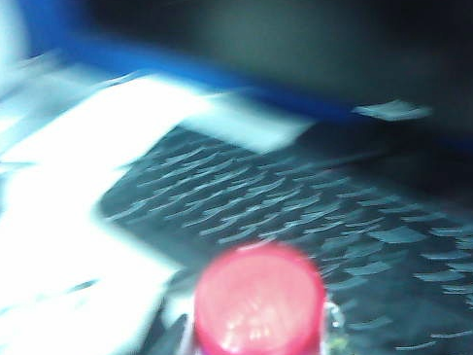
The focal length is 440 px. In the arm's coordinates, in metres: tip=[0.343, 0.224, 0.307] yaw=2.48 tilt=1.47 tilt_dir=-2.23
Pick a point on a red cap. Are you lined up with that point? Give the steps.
Red cap: at (260, 292)
Where the gripper would land if lowered vertically: (256, 319)
Offset right in the image: about 0.001 m
Offset up in the image: about 0.006 m
Image right, in the arm's axes = (cos(yaw), sin(yaw)) = (cos(2.48), sin(2.48)) = (-0.789, 0.614)
Image up, in the arm's axes = (-sin(yaw), cos(yaw)) = (-0.614, -0.789)
Move = offset right * image right + offset up * image up = 0.001 * (-0.789, 0.614) + 0.006 * (-0.614, -0.789) = (-0.004, -0.004) m
Goal = tip + move = (0.343, 0.224) + (-0.004, -0.004) = (0.339, 0.220) m
Length of the move = sqrt((-0.004)^2 + (-0.004)^2) = 0.006 m
Lined up (within 0.02 m)? 0.006 < 0.02, so yes
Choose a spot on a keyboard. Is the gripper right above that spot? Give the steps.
Keyboard: at (444, 300)
Where the gripper would land if lowered vertically: (256, 319)
Offset right in the image: about 0.106 m
Offset up in the image: about 0.136 m
Image right, in the arm's axes = (cos(yaw), sin(yaw)) = (cos(2.48), sin(2.48)) = (-0.789, 0.614)
Image up, in the arm's axes = (-sin(yaw), cos(yaw)) = (-0.614, -0.789)
Move = offset right * image right + offset up * image up = 0.106 * (-0.789, 0.614) + 0.136 * (-0.614, -0.789) = (-0.167, -0.042) m
Goal = tip + move = (0.343, 0.224) + (-0.167, -0.042) = (0.176, 0.182) m
Length of the move = sqrt((-0.167)^2 + (-0.042)^2) = 0.172 m
Lined up (within 0.02 m)? 0.172 >= 0.02, so no
